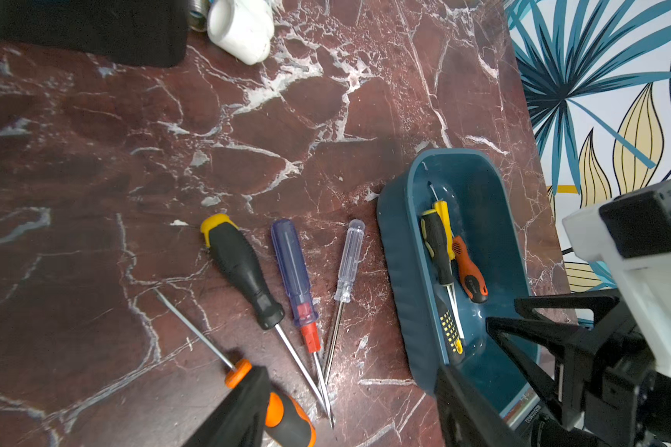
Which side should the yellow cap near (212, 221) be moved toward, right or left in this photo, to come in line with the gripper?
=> right
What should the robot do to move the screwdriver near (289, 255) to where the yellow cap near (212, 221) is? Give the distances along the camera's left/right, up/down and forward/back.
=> left: 4.5 centimetres, up: 2.4 centimetres, back: 3.2 centimetres
